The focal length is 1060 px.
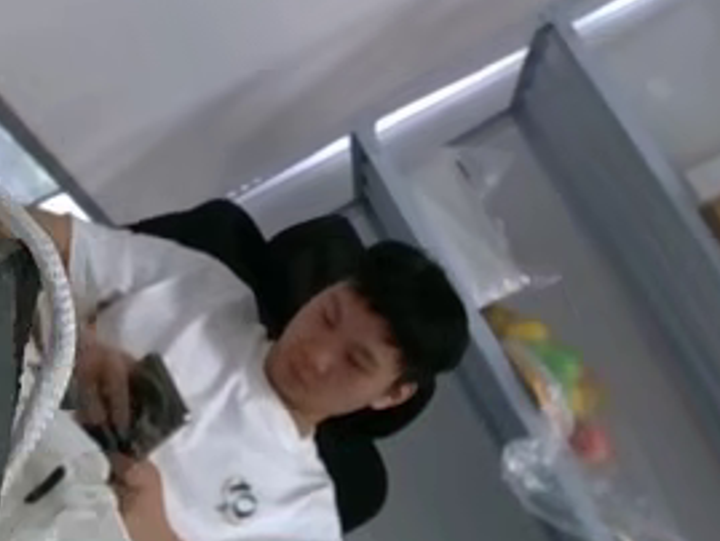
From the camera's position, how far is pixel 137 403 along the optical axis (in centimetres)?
93.0

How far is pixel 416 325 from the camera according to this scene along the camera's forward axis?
4.025 ft

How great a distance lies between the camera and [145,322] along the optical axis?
1.240 meters

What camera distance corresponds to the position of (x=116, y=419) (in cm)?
93.9

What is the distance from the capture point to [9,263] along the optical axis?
9.5 cm

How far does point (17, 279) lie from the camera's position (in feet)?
0.324

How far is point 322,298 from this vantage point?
50.72 inches
